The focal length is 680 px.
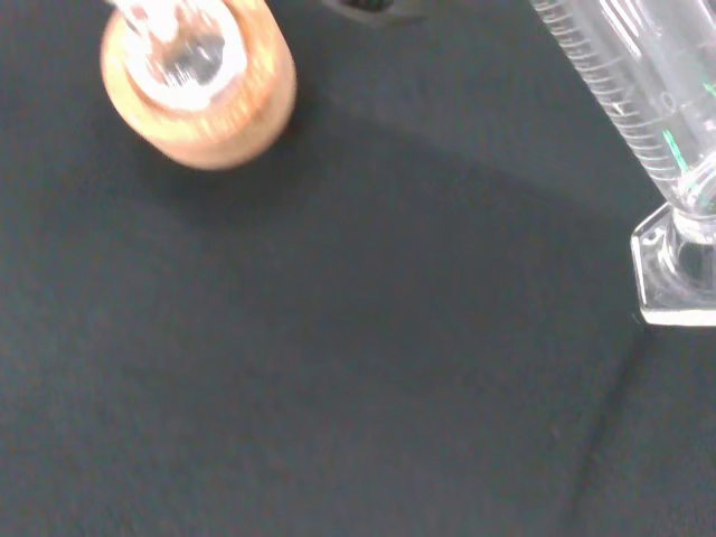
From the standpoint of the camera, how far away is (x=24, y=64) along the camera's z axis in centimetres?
34.5

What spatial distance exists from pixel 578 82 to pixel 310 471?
0.684 feet

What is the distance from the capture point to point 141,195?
1.069ft

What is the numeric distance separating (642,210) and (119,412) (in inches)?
9.67

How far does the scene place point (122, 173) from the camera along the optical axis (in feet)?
1.078

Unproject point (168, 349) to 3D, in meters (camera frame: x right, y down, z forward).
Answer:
(-0.087, 0.036, 0.310)

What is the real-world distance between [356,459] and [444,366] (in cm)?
5.5

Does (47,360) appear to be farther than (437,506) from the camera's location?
Yes

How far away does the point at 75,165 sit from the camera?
33.3 cm

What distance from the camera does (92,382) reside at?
12.29 inches

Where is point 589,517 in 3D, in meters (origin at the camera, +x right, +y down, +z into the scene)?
(0.091, 0.099, 0.276)

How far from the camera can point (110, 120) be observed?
13.14 inches

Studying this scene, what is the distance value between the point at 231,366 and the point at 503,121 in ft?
0.541

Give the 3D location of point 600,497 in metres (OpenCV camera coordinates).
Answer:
(0.096, 0.092, 0.277)

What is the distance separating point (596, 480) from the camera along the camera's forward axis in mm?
278

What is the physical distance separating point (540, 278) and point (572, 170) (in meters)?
0.050

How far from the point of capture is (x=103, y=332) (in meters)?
0.315

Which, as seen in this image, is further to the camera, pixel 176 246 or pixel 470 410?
pixel 176 246

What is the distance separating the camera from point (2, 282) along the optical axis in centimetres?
32.6

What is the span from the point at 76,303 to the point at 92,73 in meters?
0.114
